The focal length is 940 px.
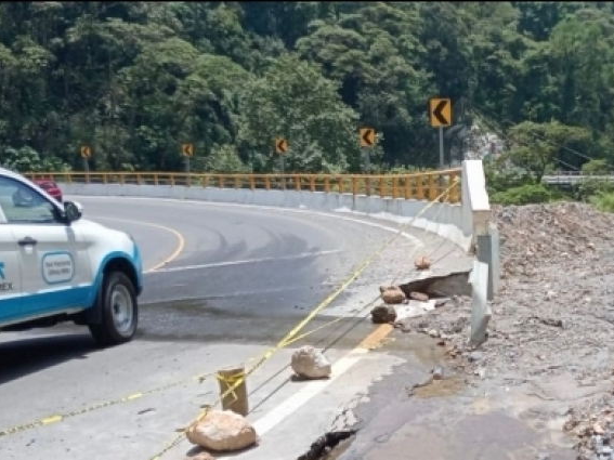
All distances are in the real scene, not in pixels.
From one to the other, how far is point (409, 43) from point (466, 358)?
68.1 meters

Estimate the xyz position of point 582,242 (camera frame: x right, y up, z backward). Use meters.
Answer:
(4.64, -0.22, -15.68)

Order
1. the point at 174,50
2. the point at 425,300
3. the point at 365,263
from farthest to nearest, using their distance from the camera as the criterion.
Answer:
the point at 174,50, the point at 365,263, the point at 425,300

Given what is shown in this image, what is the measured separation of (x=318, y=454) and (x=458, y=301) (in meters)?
4.59

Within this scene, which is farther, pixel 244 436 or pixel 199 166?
pixel 199 166

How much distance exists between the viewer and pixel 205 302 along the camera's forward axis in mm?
12146

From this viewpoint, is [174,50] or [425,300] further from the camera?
[174,50]

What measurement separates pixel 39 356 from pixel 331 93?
2033 inches

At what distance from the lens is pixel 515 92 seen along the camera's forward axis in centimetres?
6677

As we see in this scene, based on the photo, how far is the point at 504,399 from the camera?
255 inches

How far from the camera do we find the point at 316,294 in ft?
39.4

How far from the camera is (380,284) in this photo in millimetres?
12183

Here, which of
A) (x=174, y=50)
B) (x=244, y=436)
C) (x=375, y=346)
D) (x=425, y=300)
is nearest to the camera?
(x=244, y=436)

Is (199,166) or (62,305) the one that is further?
(199,166)

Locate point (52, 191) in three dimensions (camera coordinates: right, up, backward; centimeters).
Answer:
(-948, 145, -3515)

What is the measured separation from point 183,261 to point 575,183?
26.2 m

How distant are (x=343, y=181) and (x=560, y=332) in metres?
28.7

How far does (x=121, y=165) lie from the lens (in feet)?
223

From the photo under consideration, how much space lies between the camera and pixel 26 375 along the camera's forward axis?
8.44 m

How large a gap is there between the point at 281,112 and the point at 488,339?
174ft

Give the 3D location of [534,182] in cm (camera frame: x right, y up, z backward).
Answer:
(906, 190, -3710)

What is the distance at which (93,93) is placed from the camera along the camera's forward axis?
72.1m

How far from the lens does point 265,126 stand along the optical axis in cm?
6084
